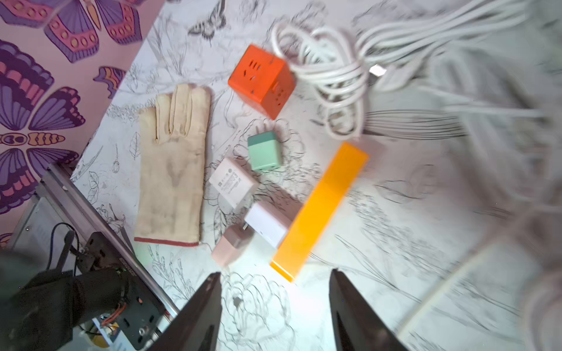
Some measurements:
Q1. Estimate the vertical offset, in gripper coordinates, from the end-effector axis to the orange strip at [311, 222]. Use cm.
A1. 5.3 centimetres down

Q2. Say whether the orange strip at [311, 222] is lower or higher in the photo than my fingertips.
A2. Higher

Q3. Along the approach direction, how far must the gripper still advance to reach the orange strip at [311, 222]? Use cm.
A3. 10.6 centimetres

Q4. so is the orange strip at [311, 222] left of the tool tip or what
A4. No

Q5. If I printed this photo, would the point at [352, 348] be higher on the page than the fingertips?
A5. No

